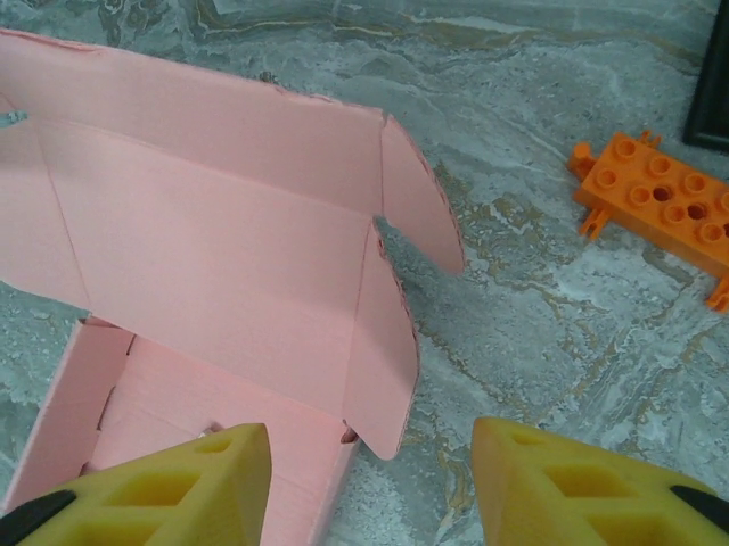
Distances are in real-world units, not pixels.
What's the spatial distance between point x=627, y=71 and point x=382, y=222? A rough figure will do.
roughly 148 mm
Tell me whether point x=95, y=50 is closer to the camera than point x=627, y=71.
yes
Depth-wise, which is further back, point x=607, y=308 or point x=248, y=88?
point x=607, y=308
Which is closer: point x=189, y=524, point x=386, y=118?
point x=189, y=524
Is point x=382, y=222 more than 200 mm from where the picture was taken?
yes
